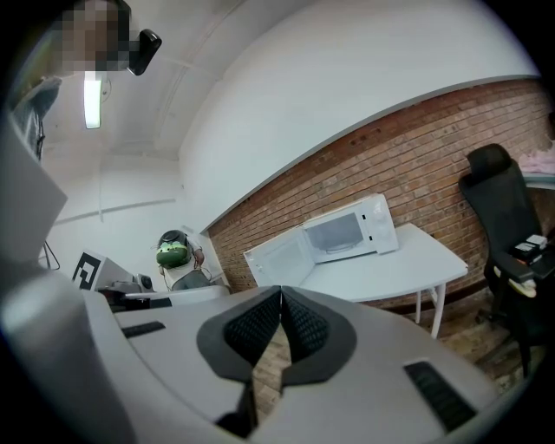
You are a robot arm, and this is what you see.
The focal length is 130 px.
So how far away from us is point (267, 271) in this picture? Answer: 47.9 centimetres from the camera.
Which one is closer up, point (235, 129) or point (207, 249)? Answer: That's point (235, 129).
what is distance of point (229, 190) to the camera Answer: I'd say 135.3 centimetres.
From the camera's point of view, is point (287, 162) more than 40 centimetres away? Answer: Yes.
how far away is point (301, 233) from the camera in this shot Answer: Close to 70.7 centimetres.
